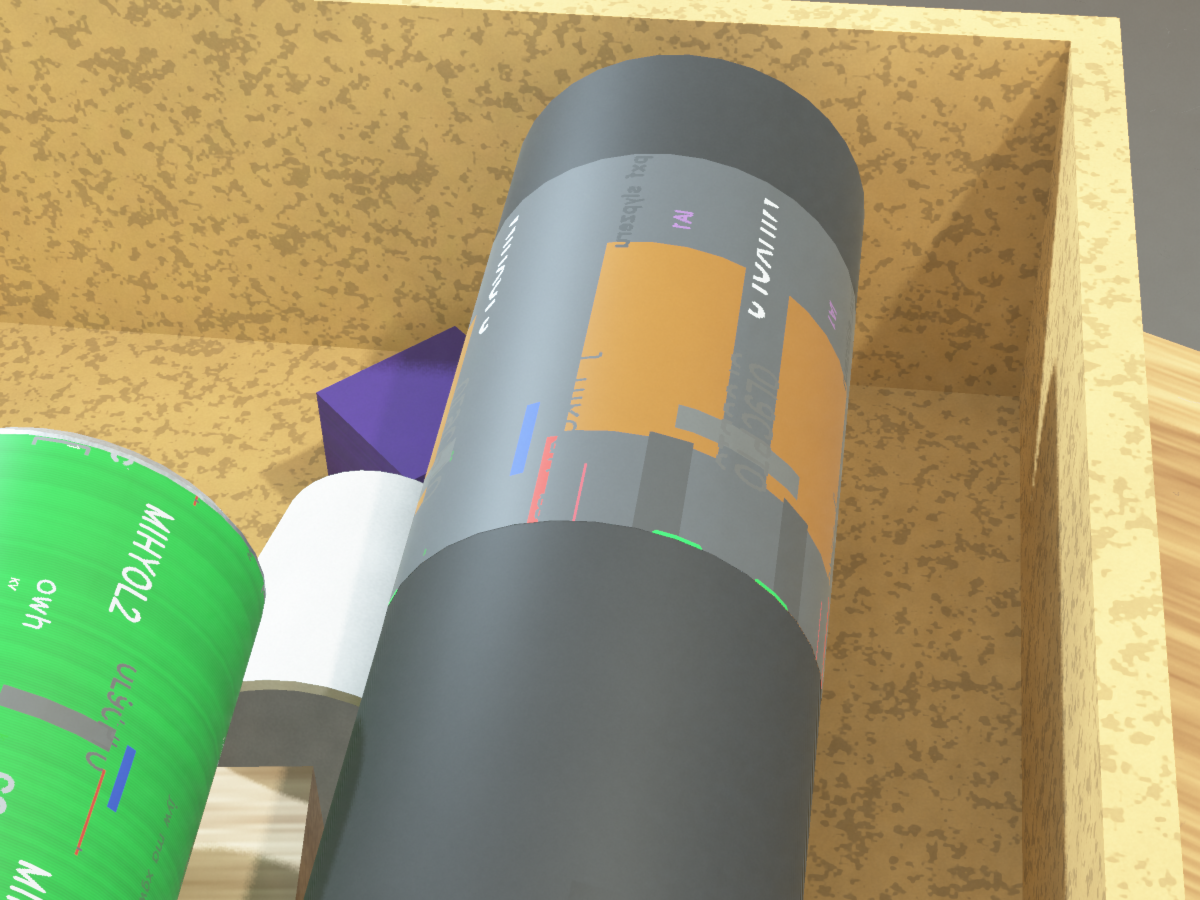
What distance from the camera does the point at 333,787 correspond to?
1.636ft

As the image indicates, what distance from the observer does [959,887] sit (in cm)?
48.2

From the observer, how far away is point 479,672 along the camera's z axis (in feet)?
1.208

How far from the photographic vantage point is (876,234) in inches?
22.71

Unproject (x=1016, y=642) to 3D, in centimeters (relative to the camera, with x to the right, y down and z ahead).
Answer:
(10.5, 4.9, 53.7)

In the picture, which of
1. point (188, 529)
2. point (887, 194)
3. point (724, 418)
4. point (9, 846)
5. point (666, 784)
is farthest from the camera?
point (887, 194)

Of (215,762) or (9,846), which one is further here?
(215,762)

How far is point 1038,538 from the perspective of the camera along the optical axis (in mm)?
510

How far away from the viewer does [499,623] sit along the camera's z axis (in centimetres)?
37.6

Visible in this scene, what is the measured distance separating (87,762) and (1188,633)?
0.306 metres

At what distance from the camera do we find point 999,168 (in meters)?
0.557

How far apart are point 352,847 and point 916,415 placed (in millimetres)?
290

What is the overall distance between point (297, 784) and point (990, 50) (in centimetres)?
25.2

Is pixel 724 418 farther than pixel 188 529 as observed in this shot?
Yes

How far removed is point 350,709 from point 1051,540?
17.1 cm

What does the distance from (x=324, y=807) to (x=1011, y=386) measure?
235 mm

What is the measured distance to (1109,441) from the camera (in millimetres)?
418

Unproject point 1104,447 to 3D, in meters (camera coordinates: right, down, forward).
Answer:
(0.099, 0.000, 0.417)

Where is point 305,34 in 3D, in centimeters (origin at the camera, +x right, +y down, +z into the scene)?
(-7.8, -11.0, 56.0)

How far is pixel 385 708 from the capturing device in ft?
1.241

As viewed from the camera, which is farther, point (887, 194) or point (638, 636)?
point (887, 194)

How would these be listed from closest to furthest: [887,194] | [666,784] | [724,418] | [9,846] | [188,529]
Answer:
[9,846], [666,784], [188,529], [724,418], [887,194]

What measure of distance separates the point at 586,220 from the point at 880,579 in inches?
5.81
